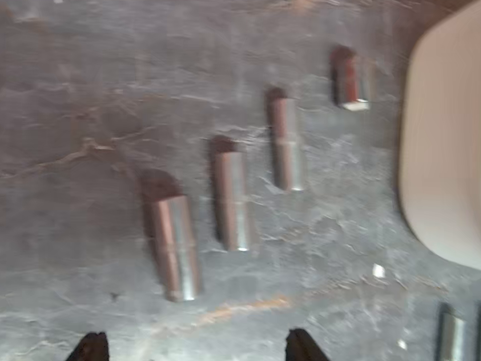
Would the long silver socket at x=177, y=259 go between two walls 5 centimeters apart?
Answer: yes
